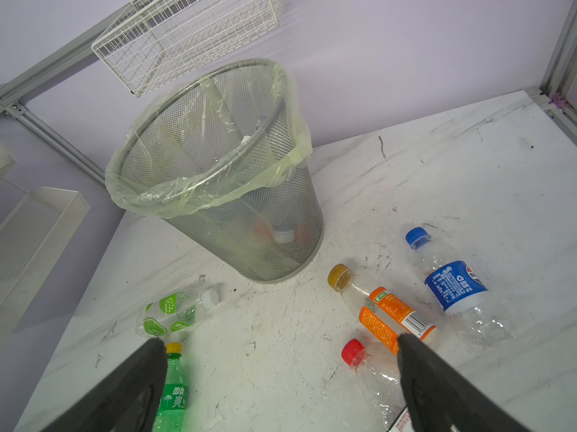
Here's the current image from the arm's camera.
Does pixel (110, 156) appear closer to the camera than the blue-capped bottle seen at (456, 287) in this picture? no
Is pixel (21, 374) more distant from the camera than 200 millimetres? yes
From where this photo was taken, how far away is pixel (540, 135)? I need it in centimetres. 43.7
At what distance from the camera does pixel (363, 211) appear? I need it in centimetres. 48.2
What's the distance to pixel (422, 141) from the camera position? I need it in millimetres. 521
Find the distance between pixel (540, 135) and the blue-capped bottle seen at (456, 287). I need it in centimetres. 33.8
